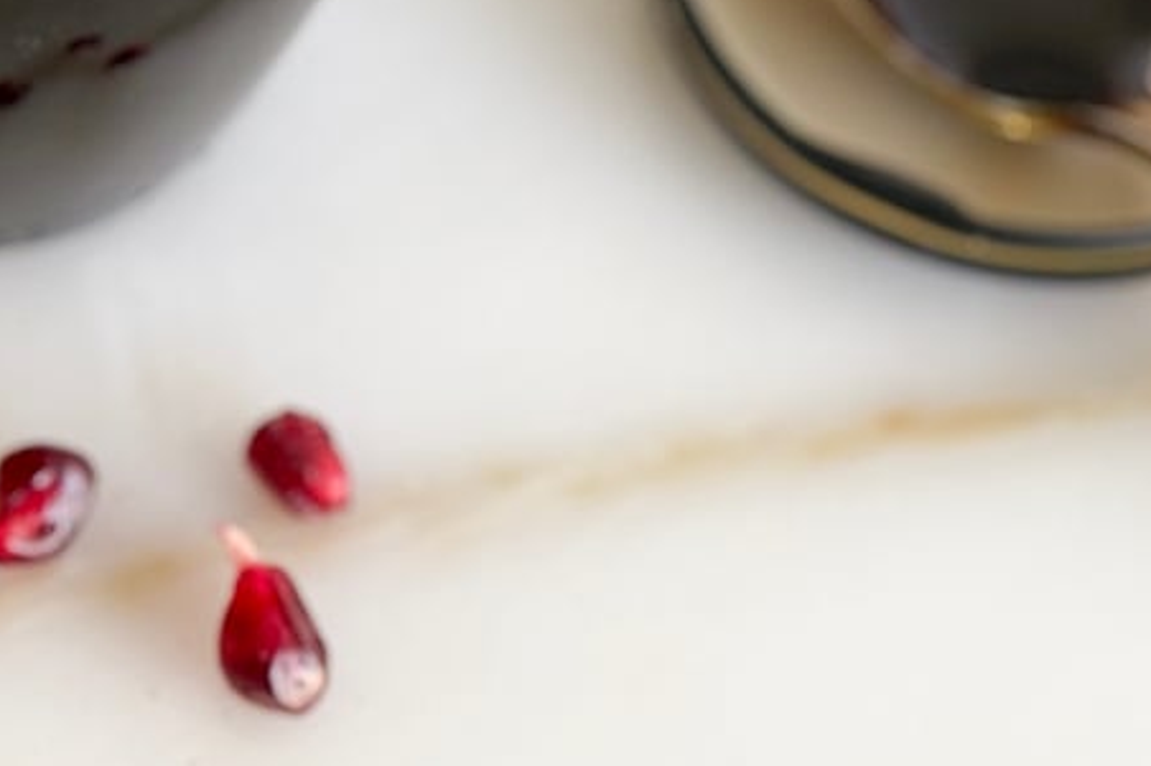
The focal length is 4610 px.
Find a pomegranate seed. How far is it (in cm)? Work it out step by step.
Pixel: (271, 634)
Endpoints: (233, 525), (294, 716)
Size in pixels = √((294 - 233)² + (716 - 525)²) = 201 px
Real size ≈ 1.5 cm
Distance from the camera = focal length · real size / size in pixels = 4610 · 1.5 / 201 = 34.4 cm
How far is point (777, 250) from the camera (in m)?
0.38
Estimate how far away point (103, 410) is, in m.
0.37
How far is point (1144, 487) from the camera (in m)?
0.37
